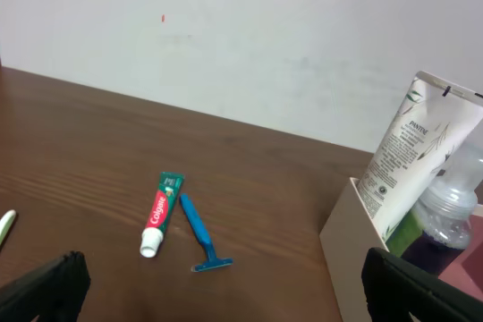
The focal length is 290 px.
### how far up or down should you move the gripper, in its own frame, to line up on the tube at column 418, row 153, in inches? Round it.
1 in down.

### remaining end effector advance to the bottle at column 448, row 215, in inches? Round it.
5 in.

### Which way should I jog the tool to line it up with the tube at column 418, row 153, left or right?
Right.

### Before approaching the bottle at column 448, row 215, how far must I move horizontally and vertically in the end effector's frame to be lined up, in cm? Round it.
20 cm right, 8 cm down.

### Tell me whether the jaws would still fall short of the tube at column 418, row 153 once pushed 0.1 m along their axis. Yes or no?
Yes.

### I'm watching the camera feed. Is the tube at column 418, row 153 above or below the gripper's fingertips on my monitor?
Above.

